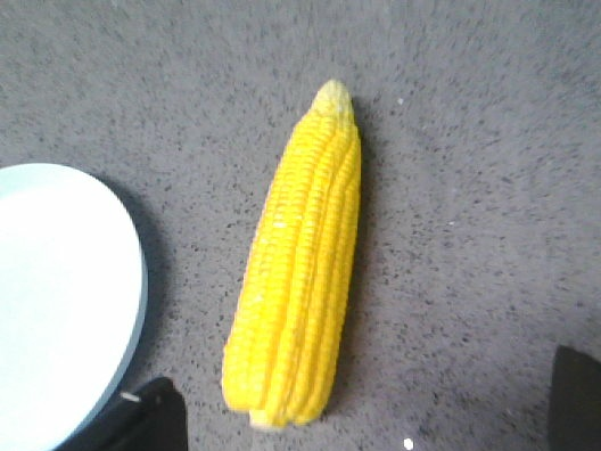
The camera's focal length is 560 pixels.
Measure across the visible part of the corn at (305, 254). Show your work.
Real size ≈ 4.7 cm
Endpoints: (252, 246), (350, 262)
Apparent size = sqrt((350 - 252)^2 + (262 - 246)^2) = 99 px
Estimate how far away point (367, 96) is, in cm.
33.7
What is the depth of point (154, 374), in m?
0.30
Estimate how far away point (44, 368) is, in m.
0.31
